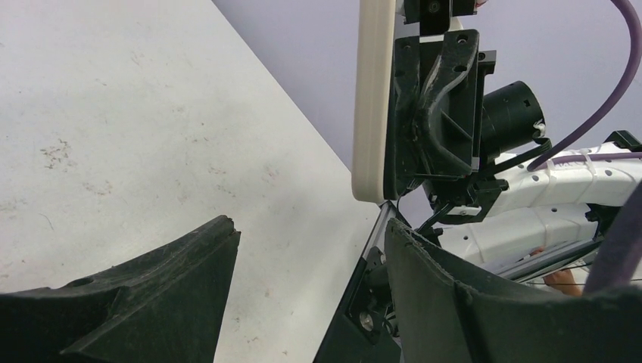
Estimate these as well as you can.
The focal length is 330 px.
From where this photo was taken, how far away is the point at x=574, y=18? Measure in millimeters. It's roughly 594 mm from the lens.
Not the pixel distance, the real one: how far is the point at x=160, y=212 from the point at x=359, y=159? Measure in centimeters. My estimate is 30.6 cm.
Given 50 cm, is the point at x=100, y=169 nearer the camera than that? Yes.
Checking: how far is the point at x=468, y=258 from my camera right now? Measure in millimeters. The point at x=468, y=258 sits about 452 mm away.
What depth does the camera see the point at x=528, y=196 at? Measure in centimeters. The camera is 35.3 cm from the point at x=528, y=196.
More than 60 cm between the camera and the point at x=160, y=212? No.
